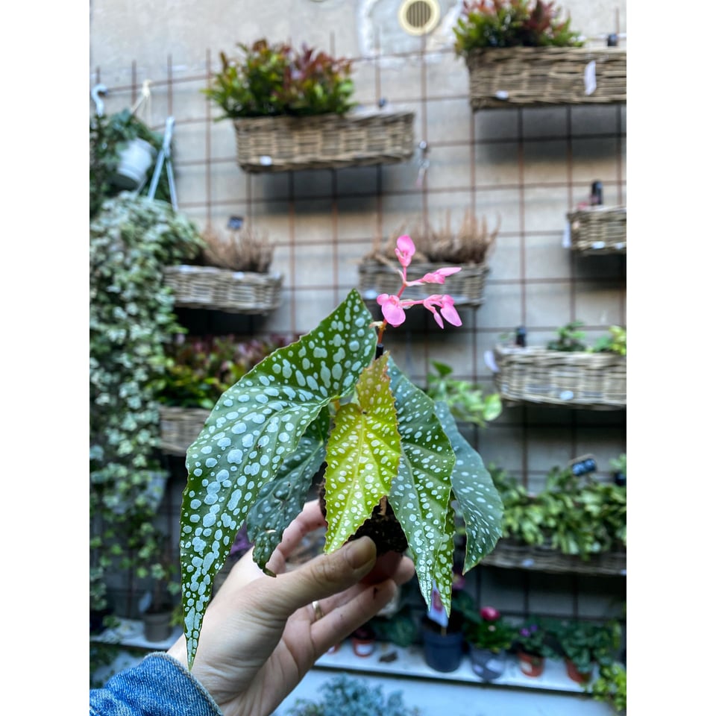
Question: Depth estimate for the white ceramic hanging pot at pixel column 133, row 164, please. I need it in meters. Leave out the unit.
Answer: 2.20

Question: Length of the straight line joining the hanging plant at pixel column 128, row 377 and the wicker basket at pixel column 323, row 141, in meters? Leave out the unit.
Answer: 0.91

Question: I'd like to know which is nearer the camera: point column 186, row 192 or point column 227, row 363.
Answer: point column 227, row 363

Question: I need to know: is the hanging plant at pixel column 128, row 377 over 4.3 m from the camera?
Answer: nope

Question: Compared with the wicker basket at pixel column 323, row 141, is point column 242, row 486 closer to the camera?
Answer: yep

